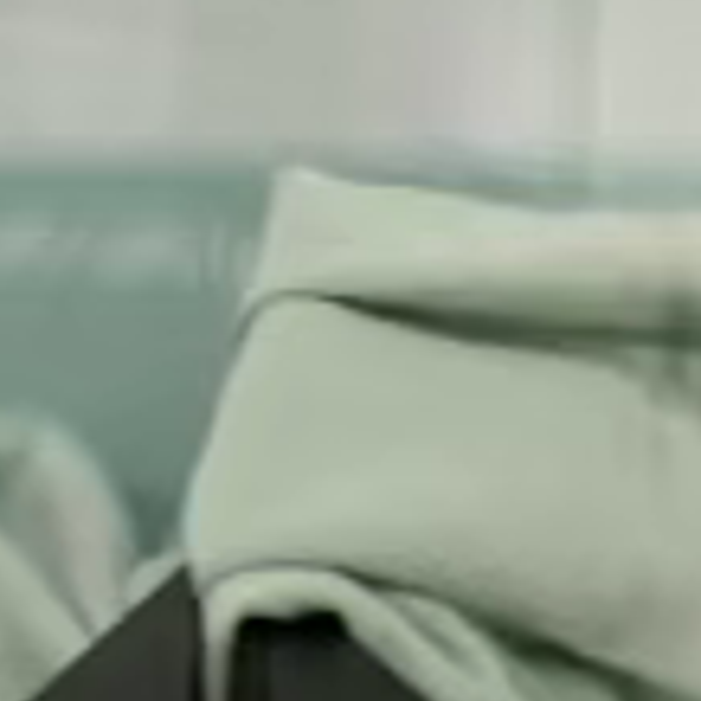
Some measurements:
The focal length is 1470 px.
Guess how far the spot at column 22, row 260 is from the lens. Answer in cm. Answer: 33.1 cm
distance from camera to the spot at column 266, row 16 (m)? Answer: 0.300 m
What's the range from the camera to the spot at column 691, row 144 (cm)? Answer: 26.7 cm
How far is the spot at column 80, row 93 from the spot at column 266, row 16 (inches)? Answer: 1.9 in
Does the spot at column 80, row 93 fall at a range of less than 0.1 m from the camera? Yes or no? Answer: no
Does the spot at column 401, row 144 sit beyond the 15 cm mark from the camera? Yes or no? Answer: yes
